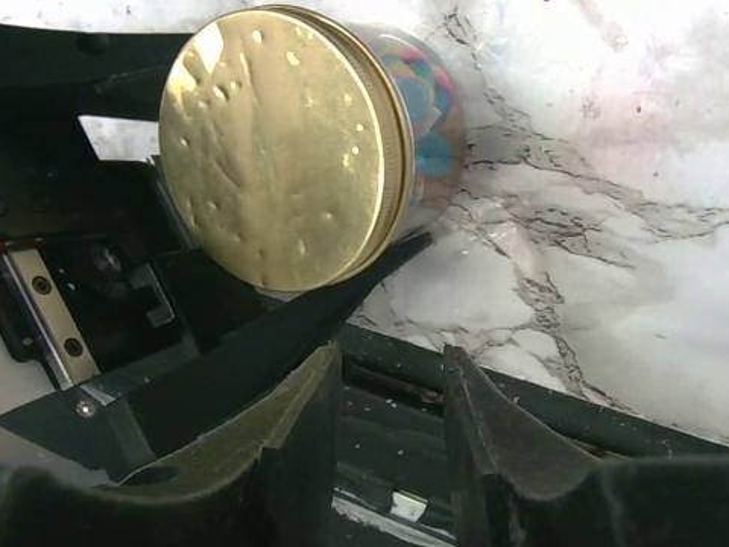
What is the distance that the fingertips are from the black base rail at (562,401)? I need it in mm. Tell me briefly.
The distance separating the black base rail at (562,401) from the fingertips is 107 millimetres.
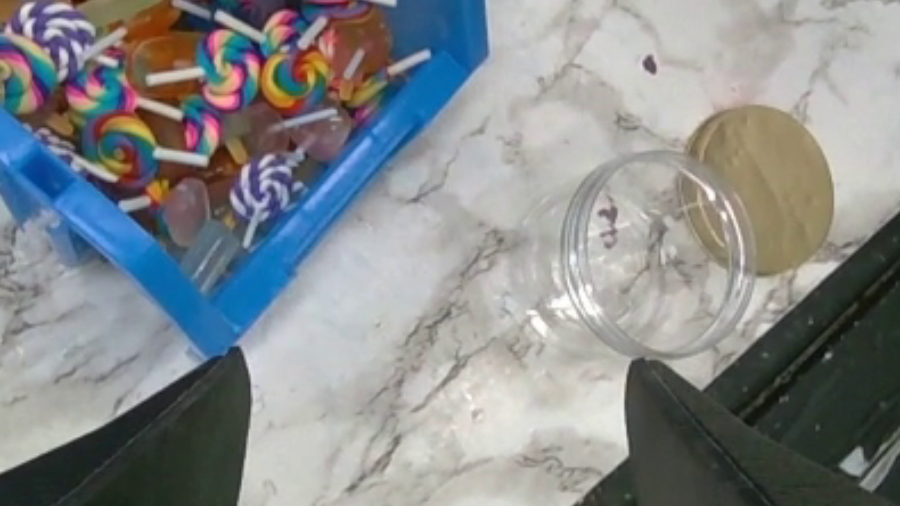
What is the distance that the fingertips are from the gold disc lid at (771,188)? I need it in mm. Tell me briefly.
The distance separating the gold disc lid at (771,188) from the fingertips is 326 millimetres.
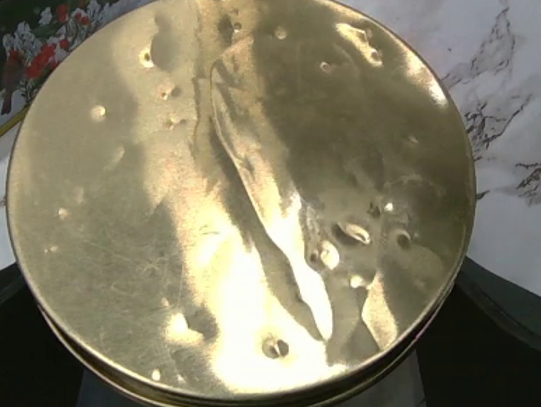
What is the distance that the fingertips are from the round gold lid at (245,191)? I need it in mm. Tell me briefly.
The distance separating the round gold lid at (245,191) from the fingertips is 59 millimetres.
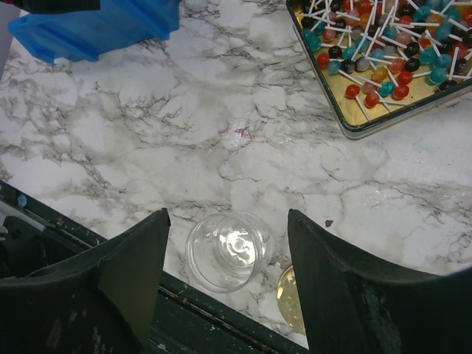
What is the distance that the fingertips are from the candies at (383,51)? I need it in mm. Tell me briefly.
The distance separating the candies at (383,51) from the fingertips is 263 millimetres.
